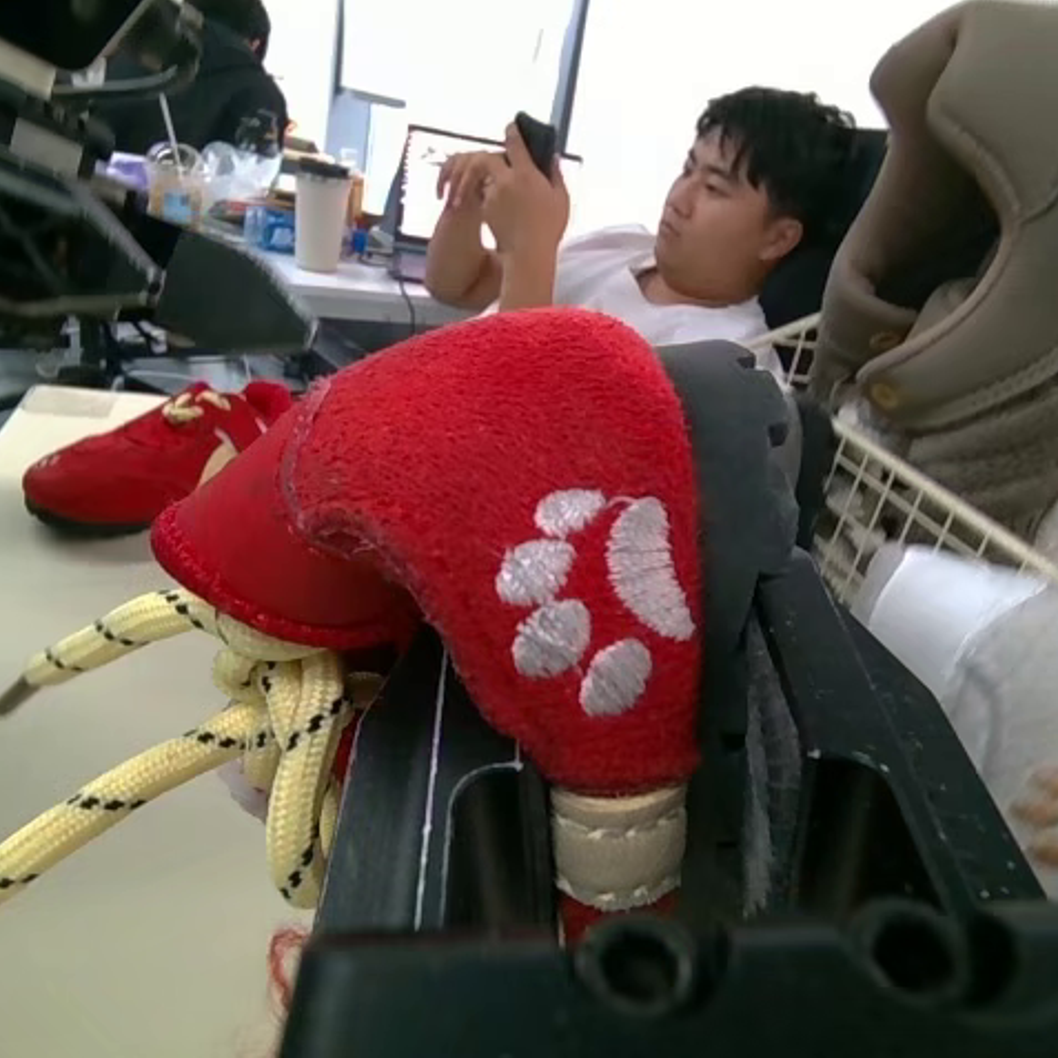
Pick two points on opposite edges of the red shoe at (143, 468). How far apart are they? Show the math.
Physical size ~ 16.4 cm
Opposite edges: (41, 519), (292, 396)
Apparent size = sqrt((292 - 41)**2 + (519 - 396)**2) = 280 px
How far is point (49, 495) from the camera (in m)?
0.448
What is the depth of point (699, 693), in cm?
7.2
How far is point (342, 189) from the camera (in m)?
1.394
